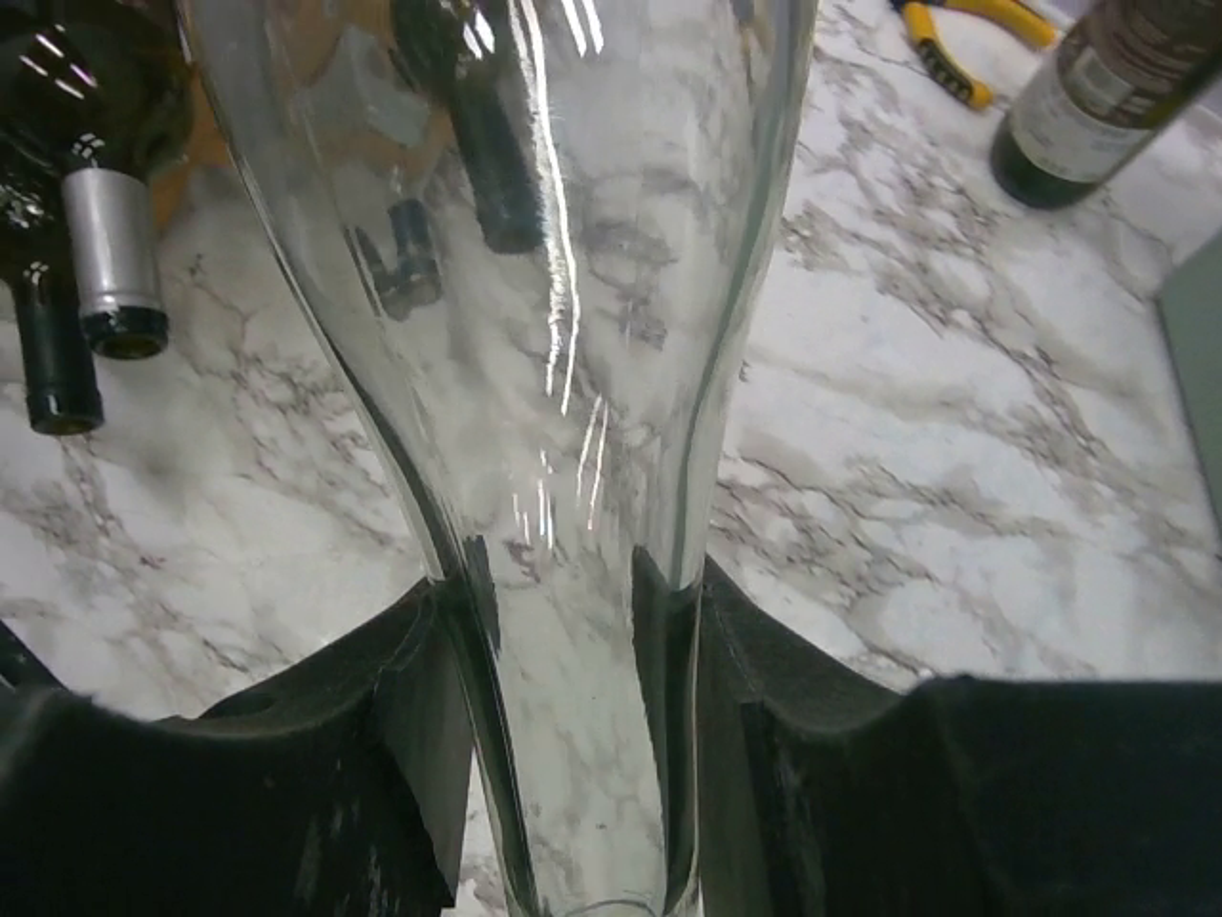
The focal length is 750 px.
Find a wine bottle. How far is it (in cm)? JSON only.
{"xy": [1131, 65], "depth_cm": 34.9}
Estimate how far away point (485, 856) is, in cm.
38.1
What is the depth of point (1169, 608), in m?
0.409
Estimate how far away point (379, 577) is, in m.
0.413
